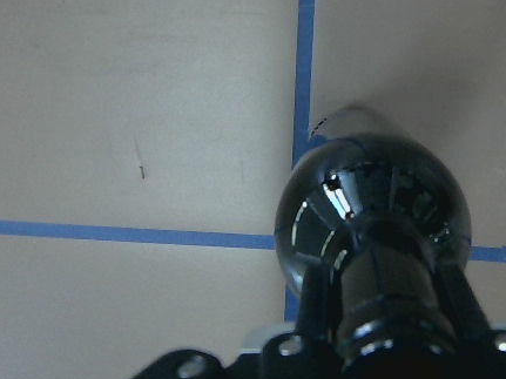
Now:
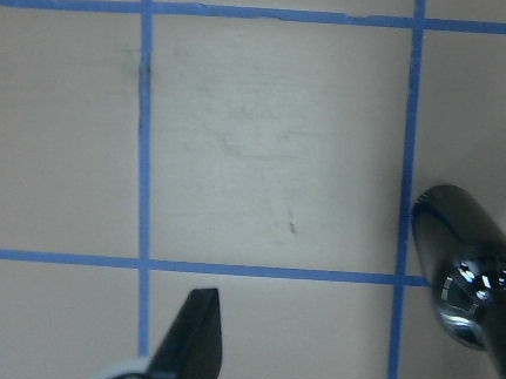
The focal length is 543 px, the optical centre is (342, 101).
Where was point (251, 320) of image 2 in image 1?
[94, 302]
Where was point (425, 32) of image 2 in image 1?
out of view
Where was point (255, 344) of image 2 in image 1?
[101, 334]
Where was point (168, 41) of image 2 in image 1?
out of view
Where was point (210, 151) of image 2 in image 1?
[19, 64]
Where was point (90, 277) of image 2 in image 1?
out of view
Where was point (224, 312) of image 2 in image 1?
[56, 291]
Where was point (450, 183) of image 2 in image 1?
[365, 107]
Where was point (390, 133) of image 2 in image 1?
[276, 34]
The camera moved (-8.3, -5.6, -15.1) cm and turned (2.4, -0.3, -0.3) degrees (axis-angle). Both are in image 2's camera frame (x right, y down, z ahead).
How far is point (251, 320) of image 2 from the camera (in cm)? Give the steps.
In image 1: (94, 302)
Lens distortion: small
Corrected for the turn = (94, 302) rotated by (-2.4, 0.3, 0.3) degrees = (92, 326)
Disparity in x = 92 - 251 = -159 px
Pixels from centre = 92 - 342 = -250 px
Depth = (focal length × move right - pixels from centre × move ahead) / disparity = (543 × (-8.3) - (-250) × (-15.1)) / (-159) = (-4506.9 - 3775) / (-159) = -8281.9 / (-159) = 52.1 cm
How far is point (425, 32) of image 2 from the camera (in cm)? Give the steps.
In image 1: out of view, so can't triangulate
Depth by eye ≈ 48.1 cm
